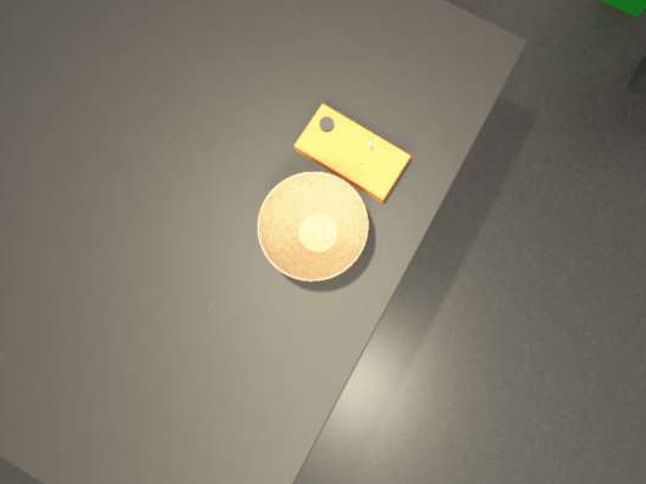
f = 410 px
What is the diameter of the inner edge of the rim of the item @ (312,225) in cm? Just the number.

17.0

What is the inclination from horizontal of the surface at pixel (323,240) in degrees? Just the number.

0

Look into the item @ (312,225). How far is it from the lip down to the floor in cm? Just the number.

8.6

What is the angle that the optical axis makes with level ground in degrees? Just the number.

82

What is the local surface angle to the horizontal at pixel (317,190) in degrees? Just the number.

59

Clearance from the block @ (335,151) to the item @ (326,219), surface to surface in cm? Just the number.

4.4

